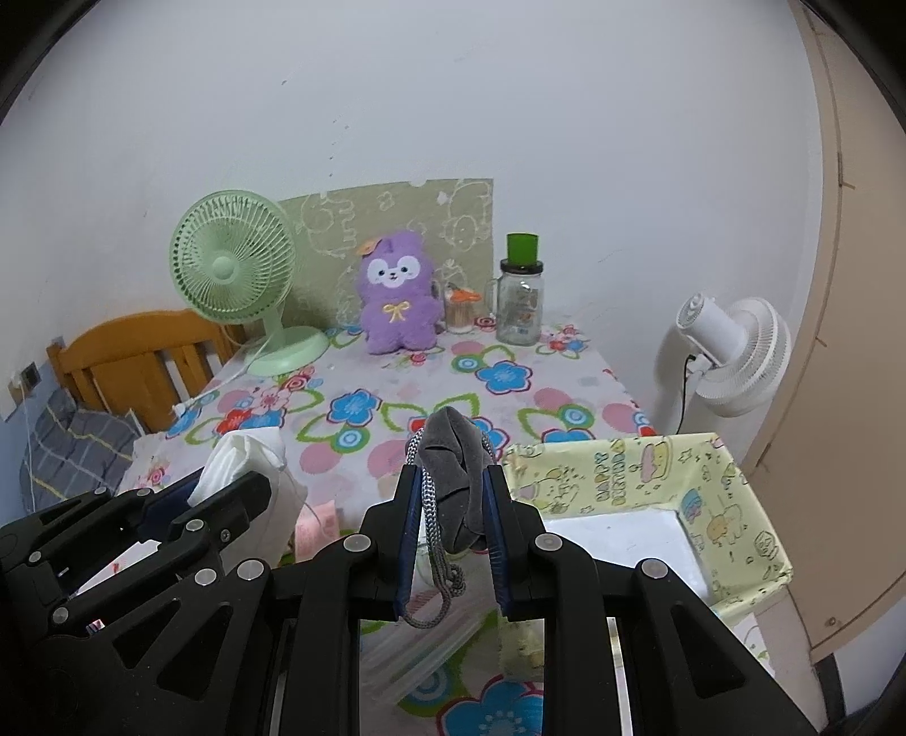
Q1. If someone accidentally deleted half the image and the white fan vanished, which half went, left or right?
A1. Right.

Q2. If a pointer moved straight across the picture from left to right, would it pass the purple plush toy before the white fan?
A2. Yes.

